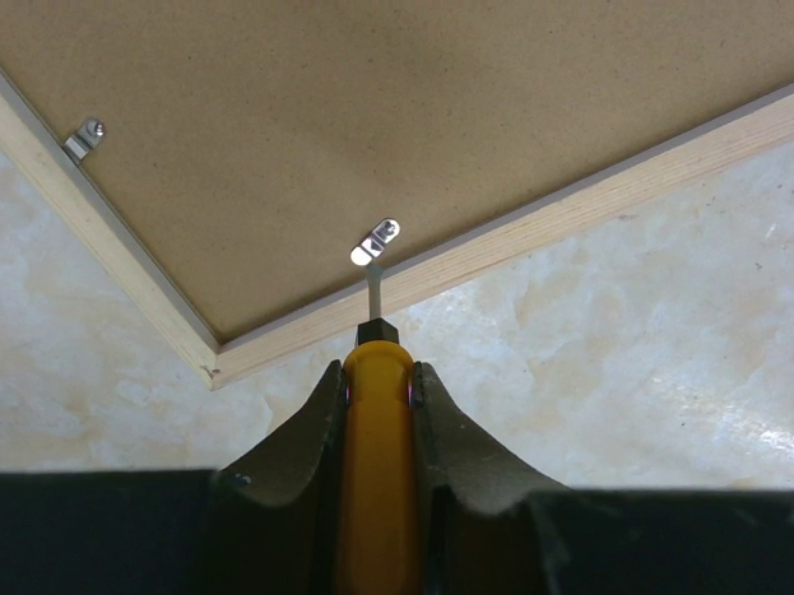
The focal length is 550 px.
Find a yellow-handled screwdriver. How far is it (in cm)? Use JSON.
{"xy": [380, 579], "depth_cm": 8.3}
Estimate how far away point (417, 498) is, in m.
0.092
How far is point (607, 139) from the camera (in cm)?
18.5
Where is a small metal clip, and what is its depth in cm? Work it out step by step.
Pixel: (368, 249)
Endpoints: (355, 263), (396, 221)
Apparent span = sqrt((396 - 355)^2 + (263 - 221)^2) = 59 px
Actual span ≈ 2.3 cm
Depth = focal length * actual span / apparent span = 550 * 2.3 / 59 = 21.4 cm
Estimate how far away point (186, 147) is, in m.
0.196
